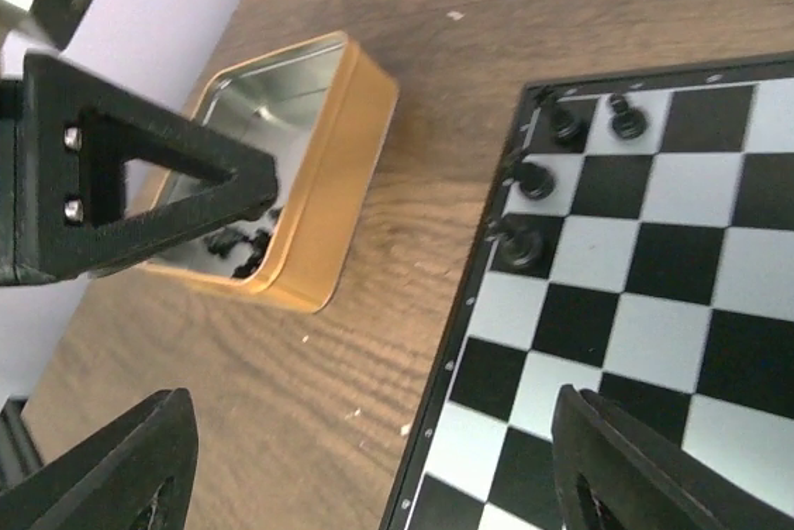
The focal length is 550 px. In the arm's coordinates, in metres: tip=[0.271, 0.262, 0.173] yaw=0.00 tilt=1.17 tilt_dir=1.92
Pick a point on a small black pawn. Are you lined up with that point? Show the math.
Small black pawn: pixel (628, 121)
Where the gripper would land if lowered vertically: (652, 518)
Gap right in the image ≈ 0.041 m, ignoring height (the point only appears left of the landing spot because of the viewpoint)
Gap up in the image ≈ 0.148 m
Image right, in the arm's axes = (cos(yaw), sin(yaw)) = (cos(0.00), sin(0.00)) = (1.000, 0.000)
Image up, in the arm's axes = (-sin(yaw), cos(yaw)) = (0.000, 1.000)
Move = gap right · image right + gap up · image up = 0.041 · (1.000, 0.000) + 0.148 · (0.000, 1.000) = (0.041, 0.148) m
Goal = tip + move = (0.271, 0.262) + (0.041, 0.148) = (0.312, 0.410) m
Length of the move = √(0.041² + 0.148²) = 0.154 m
Lined up (within 0.02 m)? 0.154 ≥ 0.02, so no
